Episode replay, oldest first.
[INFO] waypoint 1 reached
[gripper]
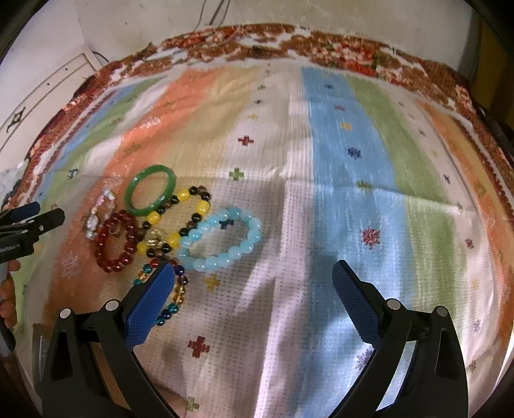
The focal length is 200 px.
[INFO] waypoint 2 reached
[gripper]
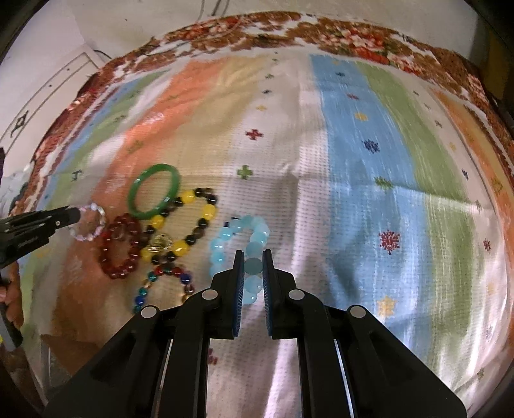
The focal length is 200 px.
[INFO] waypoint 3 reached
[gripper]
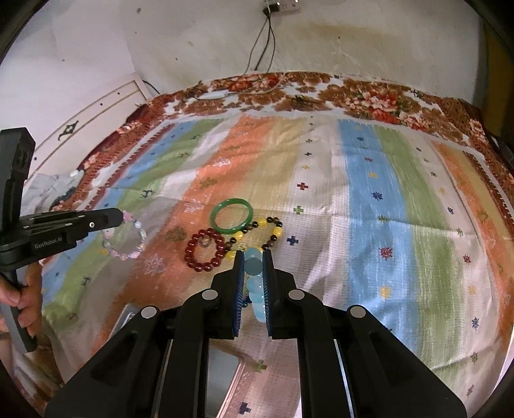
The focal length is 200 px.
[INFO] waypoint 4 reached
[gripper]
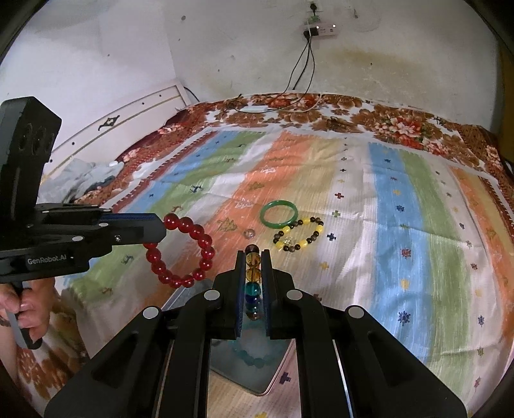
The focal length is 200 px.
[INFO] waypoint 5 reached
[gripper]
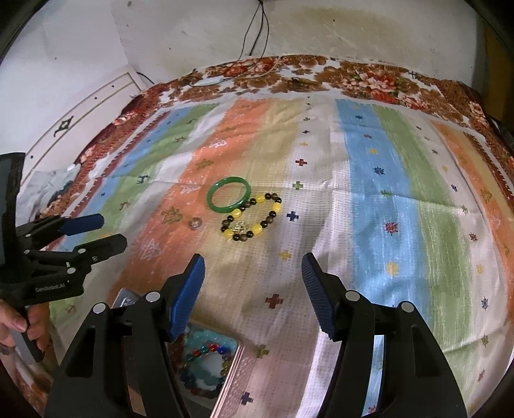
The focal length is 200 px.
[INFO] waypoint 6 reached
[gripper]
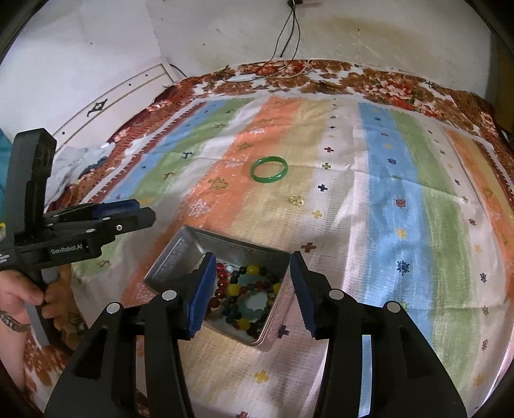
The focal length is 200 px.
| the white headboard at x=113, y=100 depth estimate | 29.4 in |
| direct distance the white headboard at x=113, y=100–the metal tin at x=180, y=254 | 43.1 in |
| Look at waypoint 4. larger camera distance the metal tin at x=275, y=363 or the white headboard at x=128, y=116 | the white headboard |
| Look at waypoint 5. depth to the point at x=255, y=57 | 30.4 in |
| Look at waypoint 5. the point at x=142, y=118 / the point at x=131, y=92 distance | 19.3 in |
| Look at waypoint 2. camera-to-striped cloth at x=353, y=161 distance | 7.4 in |
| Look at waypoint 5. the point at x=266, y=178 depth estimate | 12.7 in |
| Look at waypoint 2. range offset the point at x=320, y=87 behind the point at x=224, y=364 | 6.1 in |
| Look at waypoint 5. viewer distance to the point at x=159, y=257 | 10.1 in |
